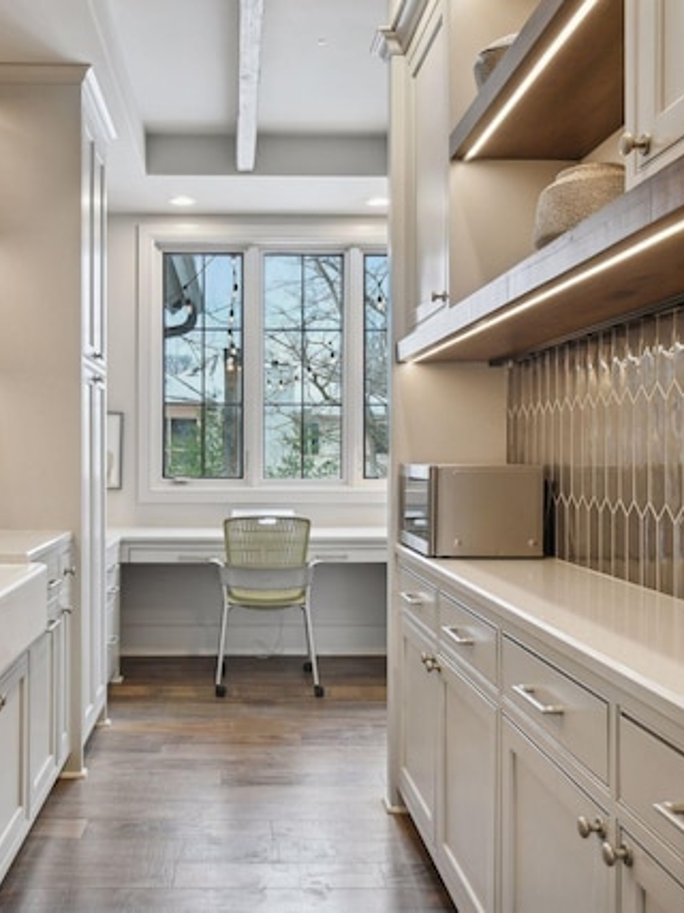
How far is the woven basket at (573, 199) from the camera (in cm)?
159.9
